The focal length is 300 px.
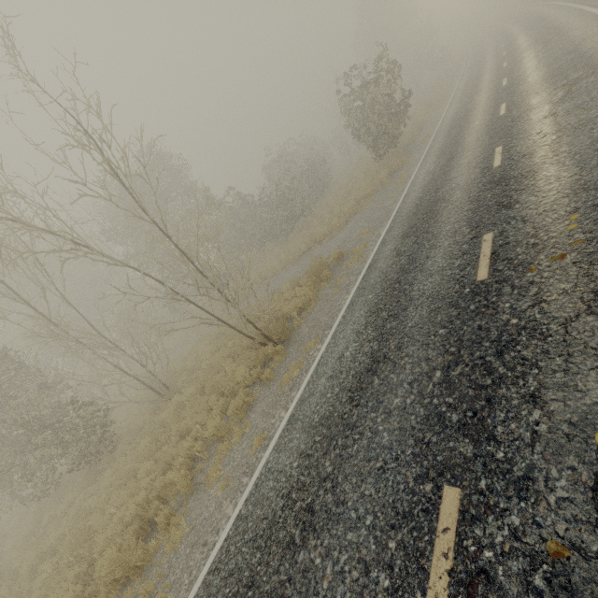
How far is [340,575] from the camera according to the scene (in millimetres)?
3246

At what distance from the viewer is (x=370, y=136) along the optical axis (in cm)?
1989

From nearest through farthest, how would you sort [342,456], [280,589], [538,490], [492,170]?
[538,490] → [280,589] → [342,456] → [492,170]

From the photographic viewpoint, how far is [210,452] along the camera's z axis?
762 cm

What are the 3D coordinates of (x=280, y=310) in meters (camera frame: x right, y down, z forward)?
(-0.75, 0.48, 12.23)

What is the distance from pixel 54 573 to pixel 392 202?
16476mm

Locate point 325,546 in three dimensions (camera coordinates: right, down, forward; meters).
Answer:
(0.32, 2.97, 3.60)

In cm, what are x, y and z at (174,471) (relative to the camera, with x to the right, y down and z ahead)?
(-325, 449, 779)

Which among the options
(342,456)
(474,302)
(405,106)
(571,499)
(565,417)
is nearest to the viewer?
(571,499)

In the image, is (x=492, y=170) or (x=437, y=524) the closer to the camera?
(x=437, y=524)

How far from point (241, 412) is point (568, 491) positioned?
6640 mm

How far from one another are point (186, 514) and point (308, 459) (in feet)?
11.6

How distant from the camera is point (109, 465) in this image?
1162 cm

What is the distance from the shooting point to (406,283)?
684 centimetres

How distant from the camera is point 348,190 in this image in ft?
68.2

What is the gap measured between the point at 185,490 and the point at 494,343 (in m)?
6.82

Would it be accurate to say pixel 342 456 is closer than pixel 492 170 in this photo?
Yes

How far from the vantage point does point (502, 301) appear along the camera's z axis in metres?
4.56

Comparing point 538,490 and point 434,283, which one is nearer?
point 538,490

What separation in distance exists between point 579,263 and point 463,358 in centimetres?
205

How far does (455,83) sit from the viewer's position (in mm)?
28062

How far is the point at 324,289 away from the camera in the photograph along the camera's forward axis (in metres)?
10.9

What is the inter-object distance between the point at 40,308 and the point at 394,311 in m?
32.3
